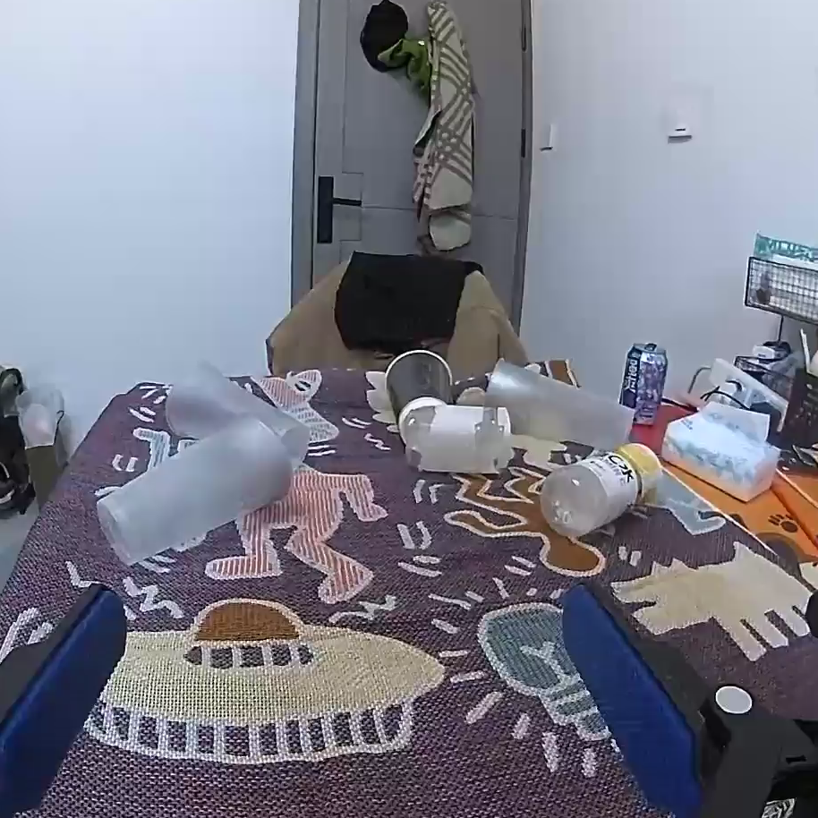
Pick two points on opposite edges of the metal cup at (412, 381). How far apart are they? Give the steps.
Physical size ≈ 8.2 cm
Edges: (387, 389), (449, 371)
Size in the image = √((449 − 387)² + (389 − 371)²) = 65 px
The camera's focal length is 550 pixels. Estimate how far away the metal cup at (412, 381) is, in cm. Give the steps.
Distance = focal length × physical size / size in the image = 550 × 8.2 / 65 = 69.4 cm
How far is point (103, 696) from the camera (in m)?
0.273
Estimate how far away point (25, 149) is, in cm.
153.8
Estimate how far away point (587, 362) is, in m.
1.673
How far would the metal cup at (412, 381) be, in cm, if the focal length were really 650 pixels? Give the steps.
Distance = focal length × physical size / size in the image = 650 × 8.2 / 65 = 82.0 cm
